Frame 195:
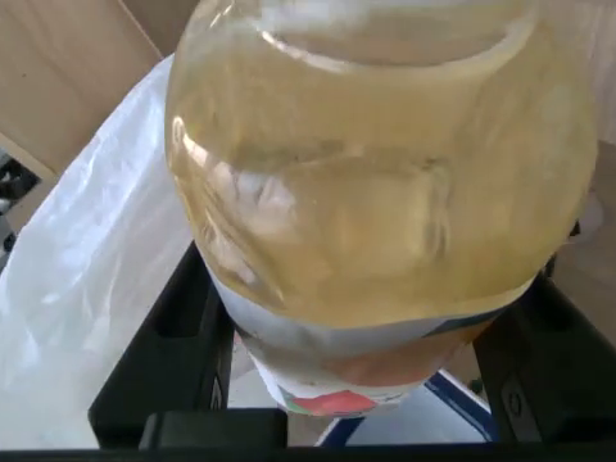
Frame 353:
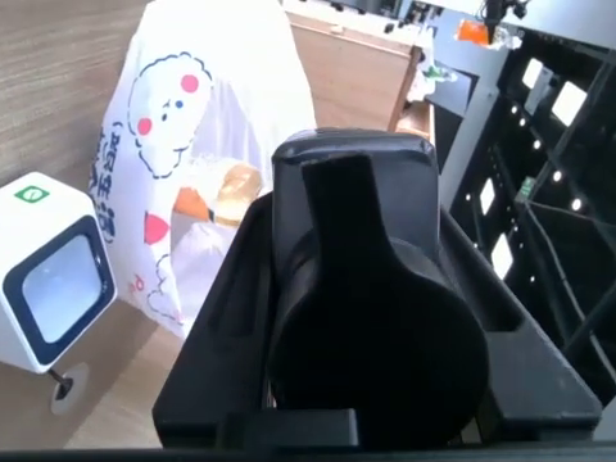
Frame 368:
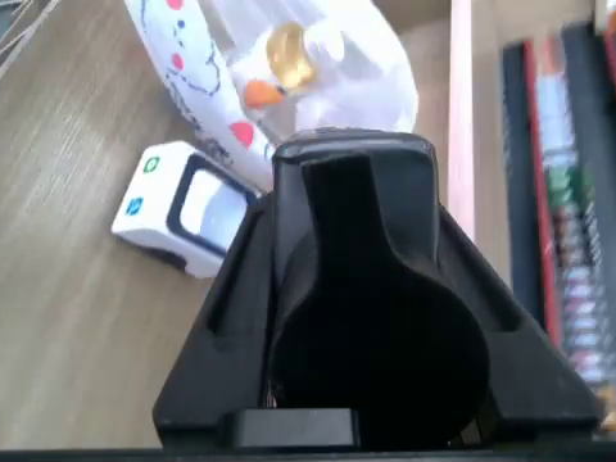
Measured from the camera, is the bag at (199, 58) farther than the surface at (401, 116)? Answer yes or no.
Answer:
no
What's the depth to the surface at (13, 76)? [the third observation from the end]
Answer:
55.4 cm
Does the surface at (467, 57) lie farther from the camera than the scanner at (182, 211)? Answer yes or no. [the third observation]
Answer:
yes
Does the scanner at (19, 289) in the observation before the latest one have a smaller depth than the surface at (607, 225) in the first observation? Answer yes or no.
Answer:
yes
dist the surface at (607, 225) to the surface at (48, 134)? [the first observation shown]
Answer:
69.6 cm
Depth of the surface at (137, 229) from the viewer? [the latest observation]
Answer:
35.1 cm
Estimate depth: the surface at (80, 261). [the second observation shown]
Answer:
31.0 cm
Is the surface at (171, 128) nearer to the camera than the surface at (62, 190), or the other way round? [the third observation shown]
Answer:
the surface at (62, 190)
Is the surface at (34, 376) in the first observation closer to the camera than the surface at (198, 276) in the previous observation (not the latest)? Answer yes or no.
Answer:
yes
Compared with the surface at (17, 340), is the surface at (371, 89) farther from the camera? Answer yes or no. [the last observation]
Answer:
yes
